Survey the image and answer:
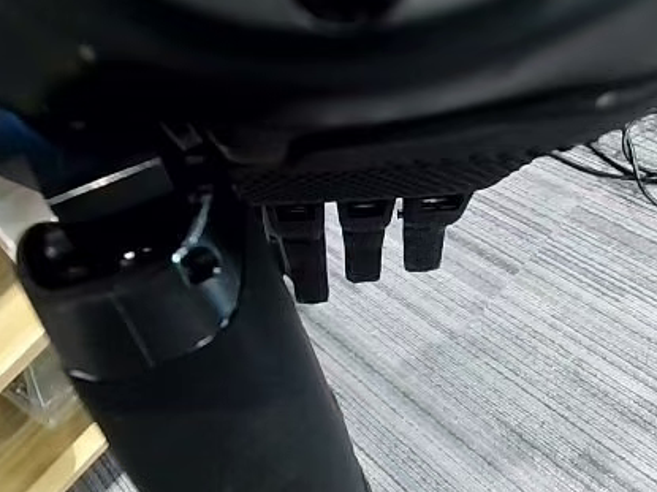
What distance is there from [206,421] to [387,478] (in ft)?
1.811

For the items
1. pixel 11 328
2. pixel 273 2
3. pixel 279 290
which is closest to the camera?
pixel 273 2

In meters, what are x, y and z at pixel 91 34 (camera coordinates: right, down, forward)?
(-0.022, -0.019, 0.045)

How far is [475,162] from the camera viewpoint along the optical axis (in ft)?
0.208

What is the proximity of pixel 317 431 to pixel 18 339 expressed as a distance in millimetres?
401

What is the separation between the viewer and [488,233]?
0.685 metres

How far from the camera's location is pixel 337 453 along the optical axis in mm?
72

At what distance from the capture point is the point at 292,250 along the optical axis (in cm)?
15.0

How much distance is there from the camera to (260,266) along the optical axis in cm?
6.3

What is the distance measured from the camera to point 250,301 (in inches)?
2.35

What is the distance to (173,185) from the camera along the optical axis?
0.056 meters

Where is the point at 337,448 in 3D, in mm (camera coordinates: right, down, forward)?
(2, 32, 72)

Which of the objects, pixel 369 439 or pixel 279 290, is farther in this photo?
pixel 369 439

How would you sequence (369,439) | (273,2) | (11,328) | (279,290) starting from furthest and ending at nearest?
1. (369,439)
2. (11,328)
3. (279,290)
4. (273,2)

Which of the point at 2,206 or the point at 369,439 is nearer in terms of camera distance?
the point at 2,206

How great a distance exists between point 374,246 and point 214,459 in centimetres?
11.7

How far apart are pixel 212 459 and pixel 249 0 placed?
5.2cm

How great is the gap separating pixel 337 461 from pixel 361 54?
0.186 feet

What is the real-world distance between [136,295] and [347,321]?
2.025 ft

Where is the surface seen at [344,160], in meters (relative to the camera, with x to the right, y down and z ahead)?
(0.002, -0.010, 0.060)

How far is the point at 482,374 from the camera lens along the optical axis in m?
0.582

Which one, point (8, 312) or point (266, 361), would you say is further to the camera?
point (8, 312)

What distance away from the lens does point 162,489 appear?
0.201 feet
